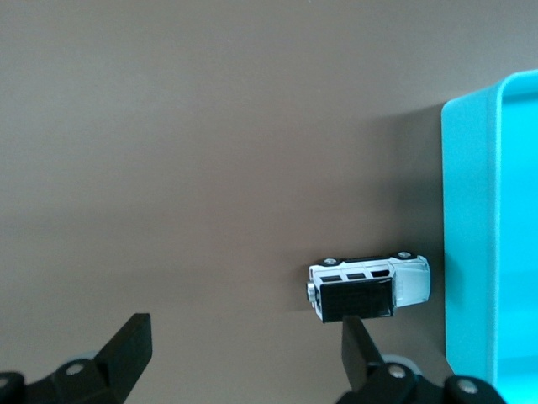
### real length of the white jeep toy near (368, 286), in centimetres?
That's around 12.8 centimetres.

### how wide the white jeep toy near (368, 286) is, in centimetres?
The white jeep toy near (368, 286): about 6.1 centimetres.

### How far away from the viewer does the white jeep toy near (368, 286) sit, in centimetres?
About 31.5 centimetres from the camera.

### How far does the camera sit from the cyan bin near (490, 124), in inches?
Around 8.3 inches.

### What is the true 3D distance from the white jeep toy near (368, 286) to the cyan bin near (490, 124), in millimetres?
Roughly 176 millimetres.

